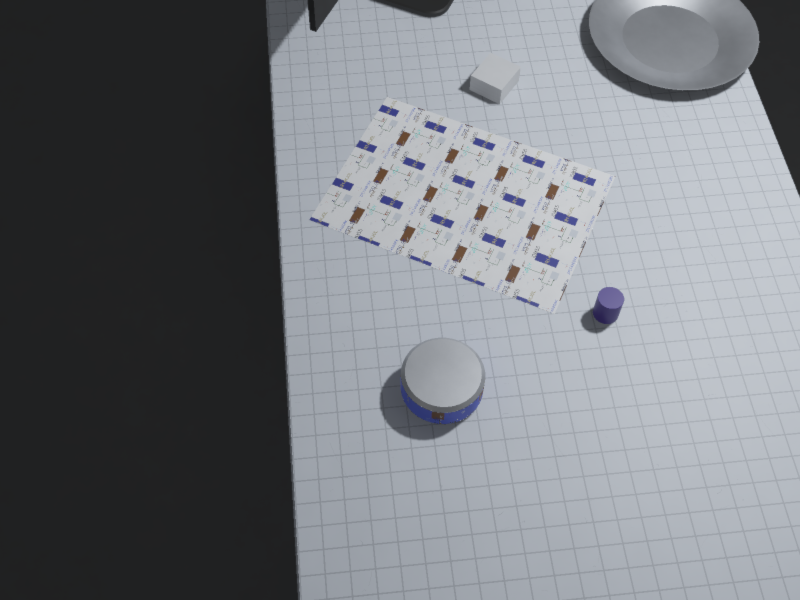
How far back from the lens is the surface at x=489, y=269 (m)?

I'd estimate 1.13m.

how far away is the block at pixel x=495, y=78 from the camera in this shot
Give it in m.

Estimated at 1.25m.

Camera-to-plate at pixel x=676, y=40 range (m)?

That's 1.32m.

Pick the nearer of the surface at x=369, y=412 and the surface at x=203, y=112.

Should be the surface at x=369, y=412.

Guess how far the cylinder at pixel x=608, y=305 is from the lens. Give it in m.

Estimated at 1.07m.

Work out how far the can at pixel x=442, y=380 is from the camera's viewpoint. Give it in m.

Maybe 1.01m.

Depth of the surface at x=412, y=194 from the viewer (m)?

Roughly 1.18m.

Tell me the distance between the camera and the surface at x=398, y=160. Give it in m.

1.21m.

